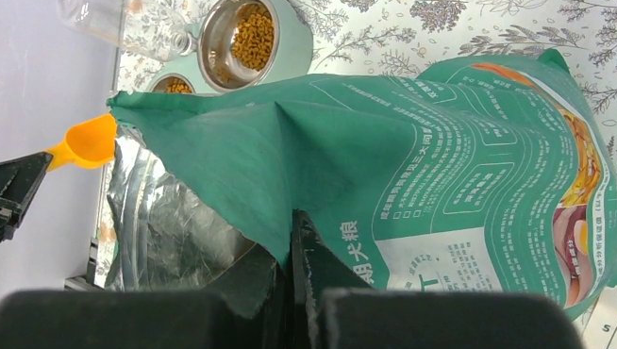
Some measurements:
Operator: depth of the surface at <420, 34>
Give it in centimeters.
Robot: 46.0 cm
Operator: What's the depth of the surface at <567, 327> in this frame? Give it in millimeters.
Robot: 33 mm
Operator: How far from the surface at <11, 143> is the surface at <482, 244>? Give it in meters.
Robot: 0.765 m
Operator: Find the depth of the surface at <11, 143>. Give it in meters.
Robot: 0.671 m
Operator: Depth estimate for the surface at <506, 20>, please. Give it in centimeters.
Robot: 41.8 cm
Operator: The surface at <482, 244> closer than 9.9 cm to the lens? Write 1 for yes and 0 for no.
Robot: 0
